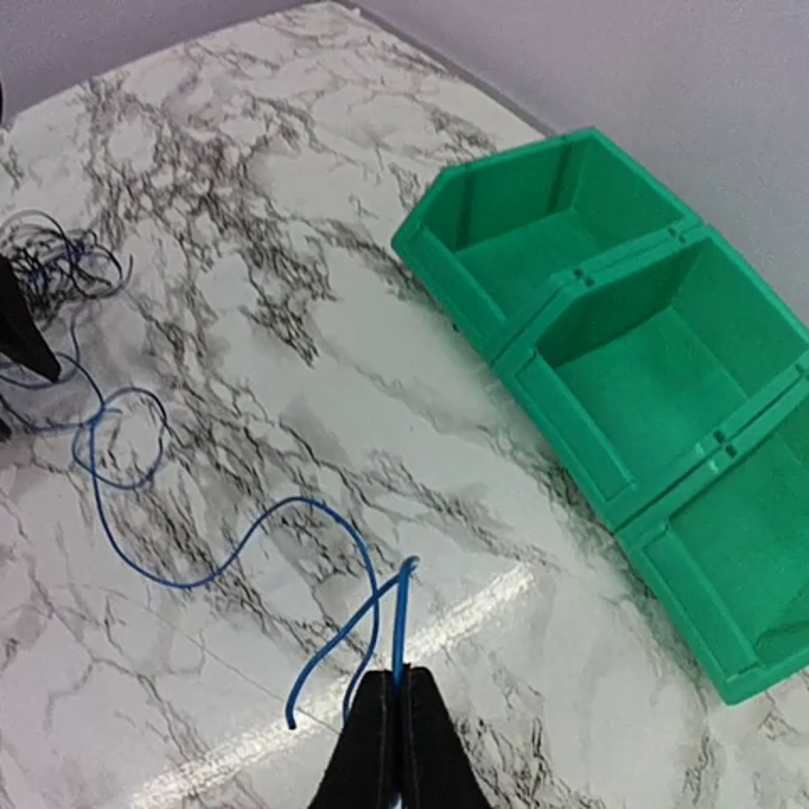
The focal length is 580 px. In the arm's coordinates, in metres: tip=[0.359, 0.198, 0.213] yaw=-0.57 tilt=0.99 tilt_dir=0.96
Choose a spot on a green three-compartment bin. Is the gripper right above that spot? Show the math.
Green three-compartment bin: pixel (764, 501)
Spot straight below the gripper: (398, 694)
Error right in the image ~ 0.255 m
Error up in the image ~ 0.102 m
Image right, in the arm's axes = (cos(yaw), sin(yaw)) = (cos(-0.57), sin(-0.57)) = (0.842, -0.540)
Image up, in the arm's axes = (-sin(yaw), cos(yaw)) = (0.540, 0.842)
Move = error right * image right + error up * image up = 0.255 * (0.842, -0.540) + 0.102 * (0.540, 0.842) = (0.270, -0.052) m
New position = tip + move = (0.359, 0.198) + (0.270, -0.052) = (0.629, 0.146) m
Length of the move = sqrt(0.270**2 + (-0.052)**2) = 0.275 m
Lined up (within 0.02 m)? 0.275 >= 0.02, so no
